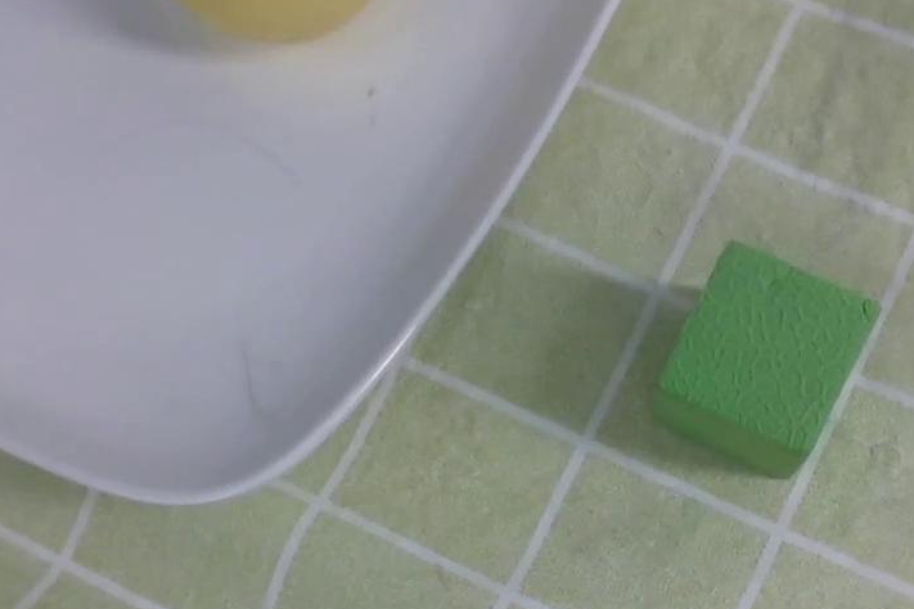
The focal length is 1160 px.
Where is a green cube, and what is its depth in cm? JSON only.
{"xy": [757, 371], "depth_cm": 23.7}
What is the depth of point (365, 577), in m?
0.268
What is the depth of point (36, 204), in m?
0.287
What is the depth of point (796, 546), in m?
0.264
